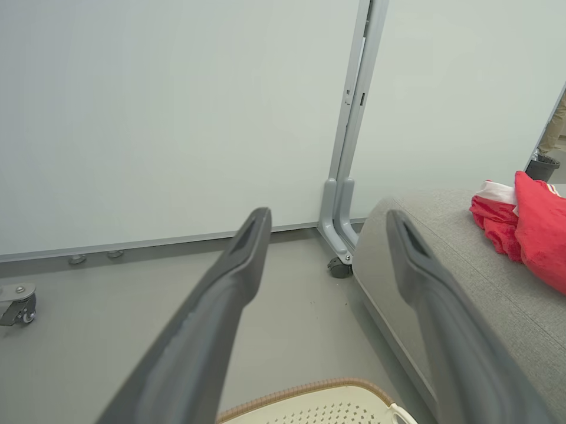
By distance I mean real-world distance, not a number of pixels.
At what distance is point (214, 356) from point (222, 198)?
0.75 m

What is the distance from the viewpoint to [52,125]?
1.982 feet

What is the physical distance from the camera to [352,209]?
0.97 m

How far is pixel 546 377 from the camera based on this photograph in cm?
29.1

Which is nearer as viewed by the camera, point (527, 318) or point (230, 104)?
point (527, 318)

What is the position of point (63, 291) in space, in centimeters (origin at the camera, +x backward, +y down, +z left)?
(-72.8, 18.6, 51.2)

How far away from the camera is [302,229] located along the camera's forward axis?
1034 mm

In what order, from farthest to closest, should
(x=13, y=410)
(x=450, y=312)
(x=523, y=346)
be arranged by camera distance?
(x=13, y=410), (x=523, y=346), (x=450, y=312)

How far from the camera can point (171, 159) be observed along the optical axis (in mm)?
710

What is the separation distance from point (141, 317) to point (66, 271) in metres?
0.26

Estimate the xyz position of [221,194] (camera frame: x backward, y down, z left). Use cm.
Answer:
(-79.5, -4.9, 16.0)

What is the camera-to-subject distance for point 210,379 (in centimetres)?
6.4

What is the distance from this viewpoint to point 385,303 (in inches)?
22.09

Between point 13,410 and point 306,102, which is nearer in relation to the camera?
point 13,410

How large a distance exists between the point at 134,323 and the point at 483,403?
74.7 cm

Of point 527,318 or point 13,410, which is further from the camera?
point 13,410

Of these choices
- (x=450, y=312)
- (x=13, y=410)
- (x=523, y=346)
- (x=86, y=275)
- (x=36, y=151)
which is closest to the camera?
(x=450, y=312)

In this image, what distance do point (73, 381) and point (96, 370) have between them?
3.6cm

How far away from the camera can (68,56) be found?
55.3 cm

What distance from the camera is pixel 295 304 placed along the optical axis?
0.74 metres

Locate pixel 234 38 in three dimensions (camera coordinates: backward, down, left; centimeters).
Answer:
(-62.0, -37.5, 10.3)

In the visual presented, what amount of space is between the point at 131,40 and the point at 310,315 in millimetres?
703

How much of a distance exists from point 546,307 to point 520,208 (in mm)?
136
